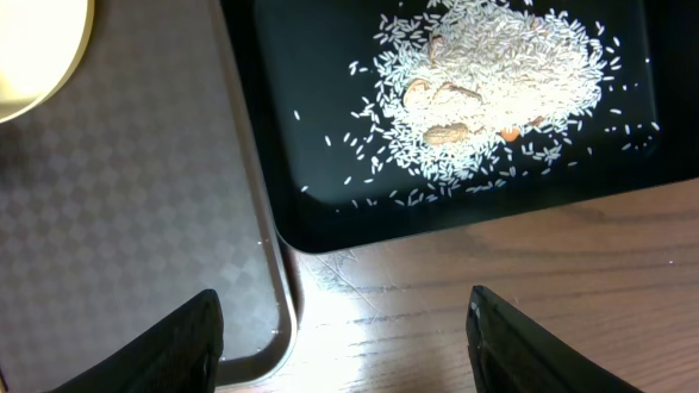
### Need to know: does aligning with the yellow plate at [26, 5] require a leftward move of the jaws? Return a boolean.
true

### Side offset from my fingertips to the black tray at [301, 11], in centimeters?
That's 2.5 cm to the left.

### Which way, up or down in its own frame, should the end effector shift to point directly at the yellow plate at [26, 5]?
It's up in the gripper's frame.

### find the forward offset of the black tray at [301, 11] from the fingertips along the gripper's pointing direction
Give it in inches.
Looks like 8.3 in.

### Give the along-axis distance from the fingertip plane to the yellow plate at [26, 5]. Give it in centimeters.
21.8 cm forward.

